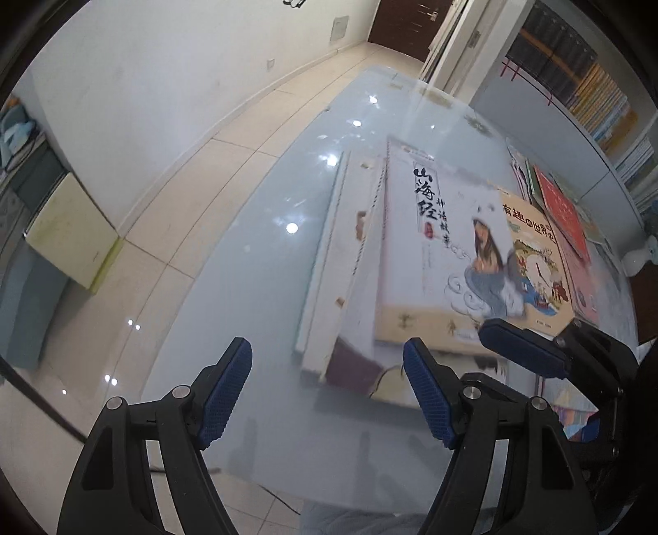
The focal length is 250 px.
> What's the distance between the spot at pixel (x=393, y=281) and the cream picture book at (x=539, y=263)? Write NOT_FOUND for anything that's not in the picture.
0.241 meters
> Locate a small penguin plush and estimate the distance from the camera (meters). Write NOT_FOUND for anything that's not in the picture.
NOT_FOUND
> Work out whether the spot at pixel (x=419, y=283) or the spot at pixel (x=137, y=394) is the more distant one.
the spot at pixel (x=137, y=394)
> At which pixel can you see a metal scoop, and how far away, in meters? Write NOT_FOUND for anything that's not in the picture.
NOT_FOUND
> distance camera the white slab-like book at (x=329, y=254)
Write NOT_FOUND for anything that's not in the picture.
0.196 meters
